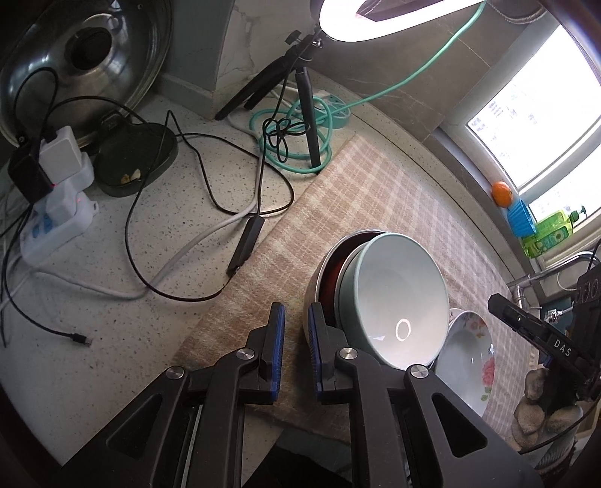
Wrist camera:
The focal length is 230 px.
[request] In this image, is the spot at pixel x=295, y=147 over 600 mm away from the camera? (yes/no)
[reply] no
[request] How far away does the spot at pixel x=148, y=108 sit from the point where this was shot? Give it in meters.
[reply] Roughly 0.294 m.
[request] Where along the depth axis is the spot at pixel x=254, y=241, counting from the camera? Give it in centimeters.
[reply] 24.7 cm.
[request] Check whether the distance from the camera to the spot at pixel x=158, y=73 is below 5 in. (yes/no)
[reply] no
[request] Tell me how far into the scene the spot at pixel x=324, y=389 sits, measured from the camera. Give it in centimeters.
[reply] I'd say 6.5 cm.
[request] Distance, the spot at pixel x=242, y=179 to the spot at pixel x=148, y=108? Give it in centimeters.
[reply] Around 25.0 cm.
